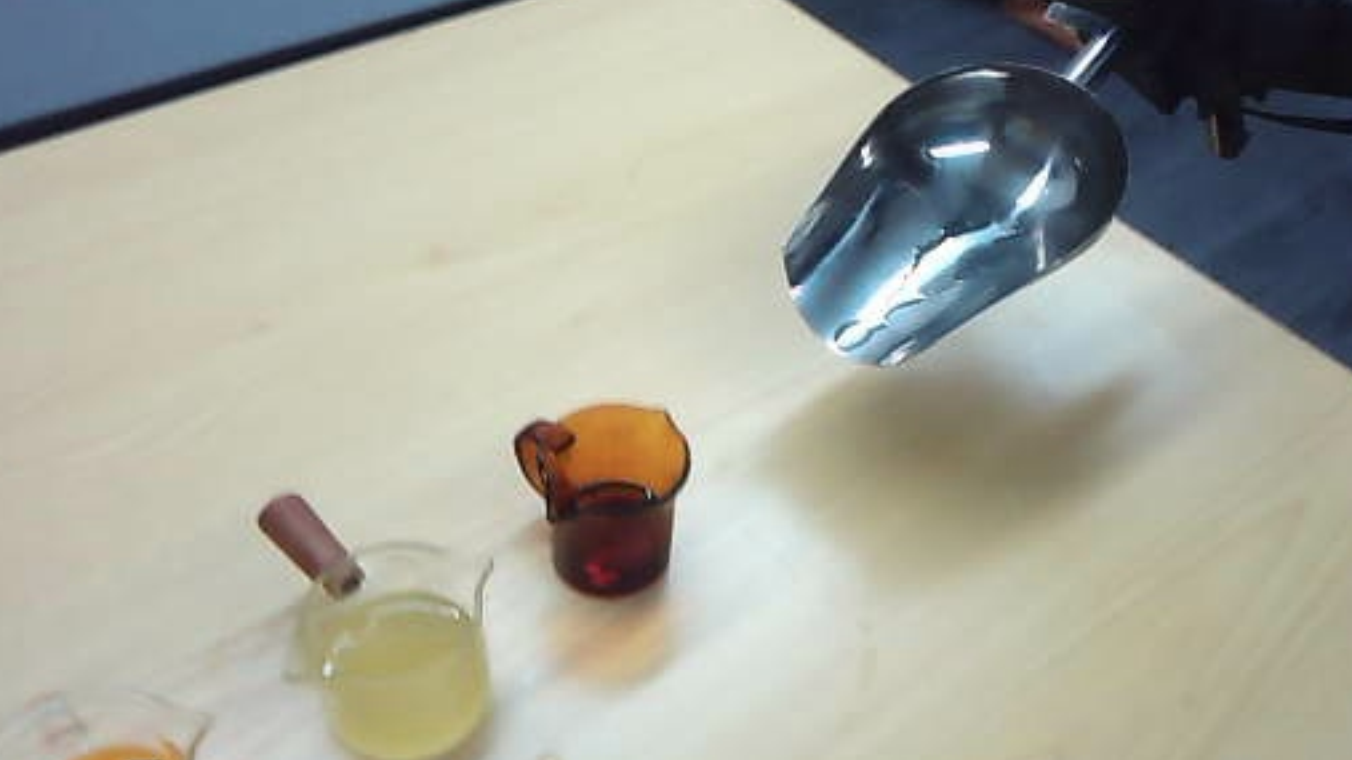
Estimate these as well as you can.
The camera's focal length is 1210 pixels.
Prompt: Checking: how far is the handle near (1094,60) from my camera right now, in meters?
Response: Roughly 0.590 m

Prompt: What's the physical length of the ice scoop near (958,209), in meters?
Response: Roughly 0.167 m

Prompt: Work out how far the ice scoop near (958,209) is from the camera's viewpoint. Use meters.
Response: Roughly 0.534 m

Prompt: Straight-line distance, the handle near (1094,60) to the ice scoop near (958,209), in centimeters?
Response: Roughly 12.4 cm

